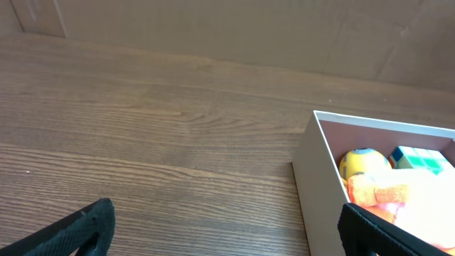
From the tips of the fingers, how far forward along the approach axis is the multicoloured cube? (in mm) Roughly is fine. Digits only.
174
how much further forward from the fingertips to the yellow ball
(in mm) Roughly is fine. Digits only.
165
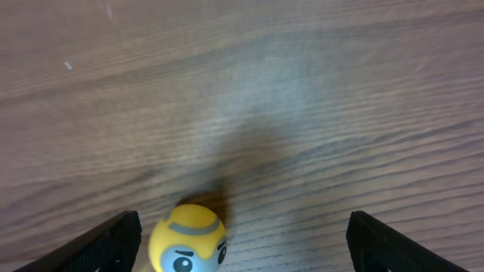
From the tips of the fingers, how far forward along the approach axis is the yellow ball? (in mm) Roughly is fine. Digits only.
45
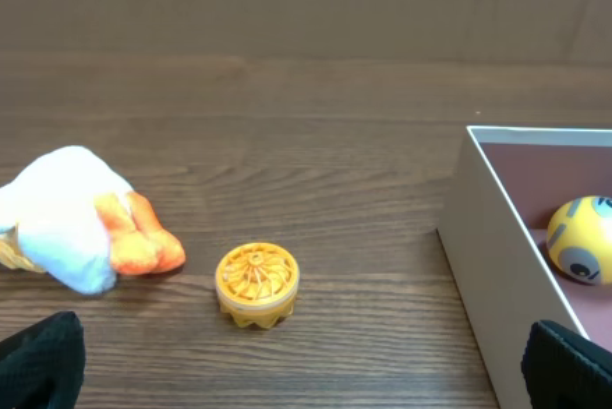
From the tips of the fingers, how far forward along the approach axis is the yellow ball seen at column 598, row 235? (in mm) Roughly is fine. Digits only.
162
